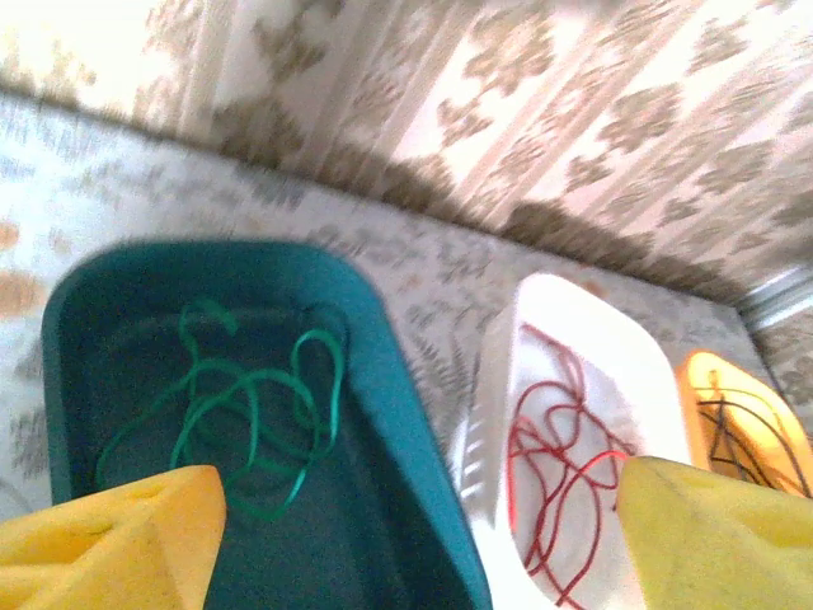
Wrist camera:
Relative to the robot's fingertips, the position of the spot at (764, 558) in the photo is lower.
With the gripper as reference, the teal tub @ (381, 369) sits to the left.
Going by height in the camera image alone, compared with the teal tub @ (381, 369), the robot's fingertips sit lower.
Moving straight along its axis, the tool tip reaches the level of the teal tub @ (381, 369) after 0.173 meters.
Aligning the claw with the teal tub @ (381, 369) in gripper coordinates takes 0.019 meters left and 0.087 meters down.
